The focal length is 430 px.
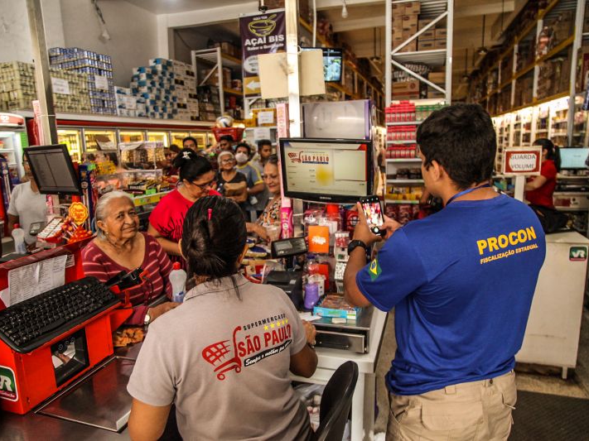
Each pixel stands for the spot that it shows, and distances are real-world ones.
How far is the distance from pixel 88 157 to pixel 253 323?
5197mm

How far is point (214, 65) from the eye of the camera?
38.9 ft

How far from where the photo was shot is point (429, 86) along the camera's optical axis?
7.72m

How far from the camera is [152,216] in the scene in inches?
130

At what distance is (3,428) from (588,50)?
23.8ft

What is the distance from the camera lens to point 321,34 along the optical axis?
28.7 feet

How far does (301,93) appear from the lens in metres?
2.63

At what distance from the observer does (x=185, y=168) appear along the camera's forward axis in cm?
328

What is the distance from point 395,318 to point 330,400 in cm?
43

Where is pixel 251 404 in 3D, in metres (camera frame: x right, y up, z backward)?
(-0.13, -0.54, -1.27)

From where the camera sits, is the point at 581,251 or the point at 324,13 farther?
the point at 324,13

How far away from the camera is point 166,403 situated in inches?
47.4

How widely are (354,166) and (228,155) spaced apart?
3.28 m

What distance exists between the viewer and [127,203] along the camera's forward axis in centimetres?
251

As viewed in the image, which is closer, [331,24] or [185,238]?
[185,238]

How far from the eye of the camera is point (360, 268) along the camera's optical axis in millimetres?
1693

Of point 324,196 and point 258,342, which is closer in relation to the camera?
point 258,342

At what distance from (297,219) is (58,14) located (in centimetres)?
719

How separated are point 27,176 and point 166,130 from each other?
4240 millimetres

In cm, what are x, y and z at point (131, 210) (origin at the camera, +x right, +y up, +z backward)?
(-95, 6, -250)

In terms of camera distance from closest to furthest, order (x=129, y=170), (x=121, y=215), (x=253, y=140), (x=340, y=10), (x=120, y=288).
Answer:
(x=120, y=288) → (x=121, y=215) → (x=129, y=170) → (x=253, y=140) → (x=340, y=10)

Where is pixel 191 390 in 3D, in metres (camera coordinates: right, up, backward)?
(-0.29, -0.48, -1.22)

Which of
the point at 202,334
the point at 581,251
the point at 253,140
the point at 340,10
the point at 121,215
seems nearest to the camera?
the point at 202,334
